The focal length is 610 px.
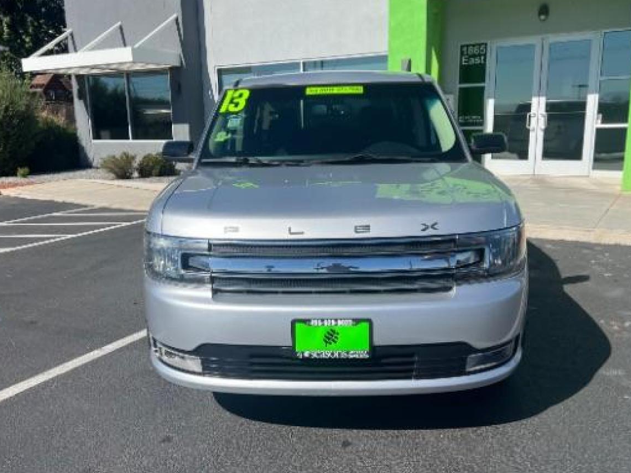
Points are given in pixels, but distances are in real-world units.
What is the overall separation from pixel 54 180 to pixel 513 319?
49.1ft

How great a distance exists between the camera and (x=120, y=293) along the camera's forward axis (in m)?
5.79

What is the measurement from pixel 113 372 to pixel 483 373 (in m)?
2.41

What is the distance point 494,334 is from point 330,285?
2.57 feet

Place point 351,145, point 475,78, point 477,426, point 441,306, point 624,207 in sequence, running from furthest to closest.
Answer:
point 475,78, point 624,207, point 351,145, point 477,426, point 441,306

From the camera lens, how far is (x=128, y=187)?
13.7m

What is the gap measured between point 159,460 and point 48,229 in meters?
7.41

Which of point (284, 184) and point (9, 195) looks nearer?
point (284, 184)

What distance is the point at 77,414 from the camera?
3439mm

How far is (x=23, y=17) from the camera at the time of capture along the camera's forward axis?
3082cm

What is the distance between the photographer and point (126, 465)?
9.62 feet

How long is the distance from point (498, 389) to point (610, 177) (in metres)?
9.93

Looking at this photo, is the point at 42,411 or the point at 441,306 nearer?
the point at 441,306

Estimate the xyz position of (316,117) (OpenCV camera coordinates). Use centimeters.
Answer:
(1, -81, 420)

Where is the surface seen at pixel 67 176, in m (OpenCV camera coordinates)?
(-6.75, -1.65, 16.46)

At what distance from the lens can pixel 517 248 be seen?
2.99 m

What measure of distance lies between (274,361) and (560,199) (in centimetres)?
824

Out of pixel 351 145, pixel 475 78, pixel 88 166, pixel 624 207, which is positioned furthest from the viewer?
pixel 88 166

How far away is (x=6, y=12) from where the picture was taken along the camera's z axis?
30370 millimetres

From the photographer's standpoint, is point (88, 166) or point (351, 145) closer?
point (351, 145)

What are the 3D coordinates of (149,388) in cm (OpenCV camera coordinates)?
(-103, 94, 376)

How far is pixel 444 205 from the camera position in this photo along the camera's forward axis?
2.90 meters

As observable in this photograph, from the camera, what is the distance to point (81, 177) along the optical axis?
1603 centimetres
